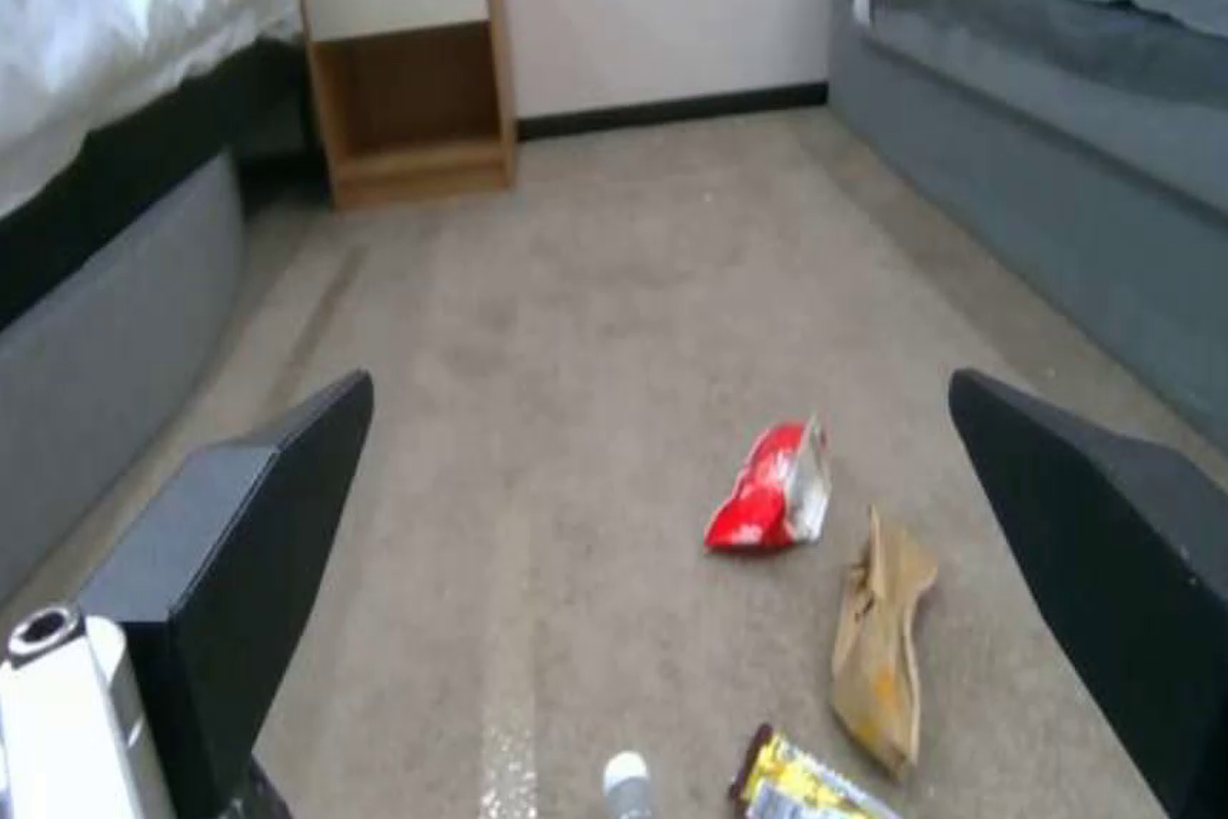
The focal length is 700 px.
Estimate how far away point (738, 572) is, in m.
0.661
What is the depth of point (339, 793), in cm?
52.7
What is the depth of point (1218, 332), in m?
0.685
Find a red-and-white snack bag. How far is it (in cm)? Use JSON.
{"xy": [768, 489], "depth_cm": 68.0}
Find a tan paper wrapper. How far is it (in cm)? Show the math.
Position in the image: (881, 641)
Endpoints: (834, 638), (915, 646)
Apparent size = sqrt((915 - 834)^2 + (646 - 638)^2) = 81 px
Physical size ≈ 6.5 cm
Depth = focal length * physical size / apparent size = 700 * 6.5 / 81 = 56.2 cm
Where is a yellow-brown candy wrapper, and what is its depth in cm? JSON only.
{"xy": [808, 796], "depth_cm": 48.7}
